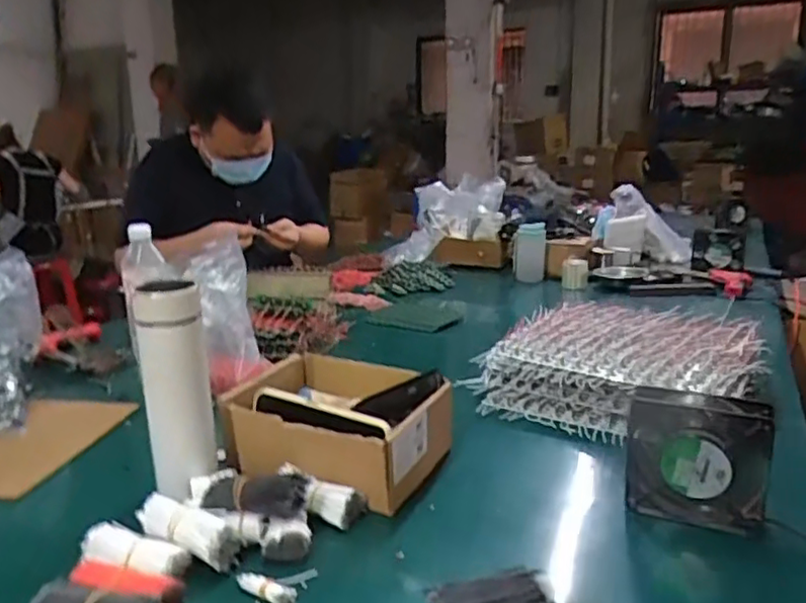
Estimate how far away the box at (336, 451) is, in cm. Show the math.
Opposite edges: (222, 394), (447, 454)
Real size ~ 26.4 cm
Apparent size = sqrt((447 - 222)**2 + (454 - 394)**2) = 233 px
Focal length ~ 650 px
Distance = focal length * real size / apparent size = 650 * 26.4 / 233 = 73.6 cm
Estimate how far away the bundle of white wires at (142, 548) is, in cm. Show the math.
Opposite edges: (83, 538), (191, 561)
Real size ~ 9.5 cm
Apparent size = sqrt((191 - 83)**2 + (561 - 538)**2) = 110 px
Distance = focal length * real size / apparent size = 650 * 9.5 / 110 = 56.1 cm
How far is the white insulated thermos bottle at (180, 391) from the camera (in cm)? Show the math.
Opposite edges: (164, 280), (187, 497)
Real size ~ 22.3 cm
Apparent size = sqrt((187 - 164)**2 + (497 - 280)**2) = 218 px
Distance = focal length * real size / apparent size = 650 * 22.3 / 218 = 66.5 cm
